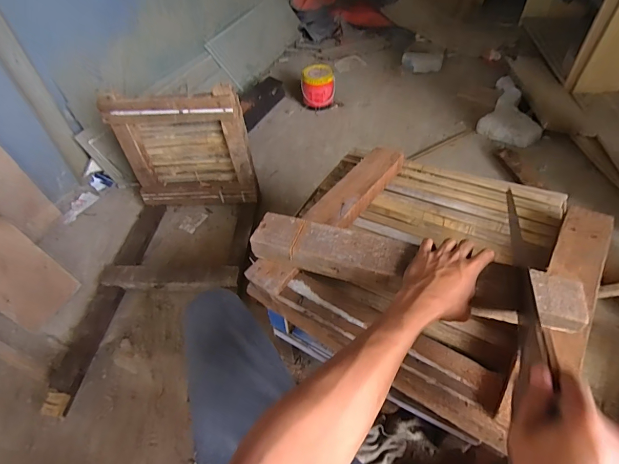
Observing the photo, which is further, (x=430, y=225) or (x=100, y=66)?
(x=100, y=66)

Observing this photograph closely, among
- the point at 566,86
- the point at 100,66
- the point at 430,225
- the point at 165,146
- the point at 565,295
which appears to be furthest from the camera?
the point at 566,86

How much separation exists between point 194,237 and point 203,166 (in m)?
0.245

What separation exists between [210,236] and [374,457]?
0.804 m

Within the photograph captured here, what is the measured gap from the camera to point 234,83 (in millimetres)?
1828

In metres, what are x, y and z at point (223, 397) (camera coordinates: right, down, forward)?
(-0.116, 0.220, 0.462)

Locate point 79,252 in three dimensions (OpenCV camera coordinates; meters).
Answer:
(-0.771, 0.068, 1.135)

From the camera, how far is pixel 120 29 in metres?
1.381

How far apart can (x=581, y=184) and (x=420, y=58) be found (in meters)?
1.043

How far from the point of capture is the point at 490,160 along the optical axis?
1324mm

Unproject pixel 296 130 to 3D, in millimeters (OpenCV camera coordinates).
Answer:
(-62, -455, 1574)

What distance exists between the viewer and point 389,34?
223.3 cm

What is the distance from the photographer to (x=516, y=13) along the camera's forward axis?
2.288 m

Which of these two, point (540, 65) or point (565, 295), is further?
point (540, 65)

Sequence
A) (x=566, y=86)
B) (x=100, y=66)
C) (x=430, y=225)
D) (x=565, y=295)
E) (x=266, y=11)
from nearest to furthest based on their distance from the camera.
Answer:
1. (x=565, y=295)
2. (x=430, y=225)
3. (x=100, y=66)
4. (x=566, y=86)
5. (x=266, y=11)

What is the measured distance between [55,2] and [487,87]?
5.742ft

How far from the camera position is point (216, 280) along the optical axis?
0.979 meters

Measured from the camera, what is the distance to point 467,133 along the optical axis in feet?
4.892

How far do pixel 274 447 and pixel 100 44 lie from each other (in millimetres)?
1598

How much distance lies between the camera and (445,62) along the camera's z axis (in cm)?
190.5

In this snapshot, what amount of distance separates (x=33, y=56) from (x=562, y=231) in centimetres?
149.0

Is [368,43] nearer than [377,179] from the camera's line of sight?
No

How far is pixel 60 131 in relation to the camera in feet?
3.952
